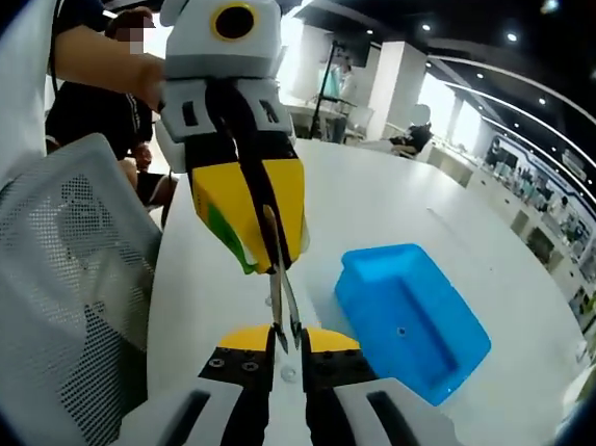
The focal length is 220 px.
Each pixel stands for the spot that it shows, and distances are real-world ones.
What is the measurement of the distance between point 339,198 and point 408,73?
441.1cm

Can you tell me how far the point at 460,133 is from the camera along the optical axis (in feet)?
12.480

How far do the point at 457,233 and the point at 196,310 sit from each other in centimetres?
54.4

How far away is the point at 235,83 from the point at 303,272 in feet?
0.669

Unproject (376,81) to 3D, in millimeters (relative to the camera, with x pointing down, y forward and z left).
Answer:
(-2803, 3514, -1564)

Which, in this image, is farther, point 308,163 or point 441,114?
point 441,114

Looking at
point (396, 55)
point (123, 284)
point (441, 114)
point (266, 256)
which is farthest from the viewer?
point (441, 114)

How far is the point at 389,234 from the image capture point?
1.173 ft

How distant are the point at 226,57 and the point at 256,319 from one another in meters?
0.212

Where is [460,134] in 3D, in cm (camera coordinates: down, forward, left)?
(-208.5, 381.3, -380.9)

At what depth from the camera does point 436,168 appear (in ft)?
3.349

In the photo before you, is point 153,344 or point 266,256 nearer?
point 266,256

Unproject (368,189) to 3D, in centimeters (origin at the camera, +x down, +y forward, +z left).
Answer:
(-7.9, 50.1, -16.8)

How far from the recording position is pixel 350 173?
567 millimetres

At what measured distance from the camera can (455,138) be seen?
386.4cm

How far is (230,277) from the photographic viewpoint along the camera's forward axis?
0.222 meters

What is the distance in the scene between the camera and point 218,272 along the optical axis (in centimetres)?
22.3

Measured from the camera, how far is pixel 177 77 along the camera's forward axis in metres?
0.102

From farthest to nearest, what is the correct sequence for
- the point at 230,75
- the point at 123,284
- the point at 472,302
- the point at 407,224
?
1. the point at 407,224
2. the point at 472,302
3. the point at 123,284
4. the point at 230,75

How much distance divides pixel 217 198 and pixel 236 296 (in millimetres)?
152

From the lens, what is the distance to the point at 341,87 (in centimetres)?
169.5

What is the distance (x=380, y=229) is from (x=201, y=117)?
0.337 metres

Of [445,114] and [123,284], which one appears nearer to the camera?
[123,284]
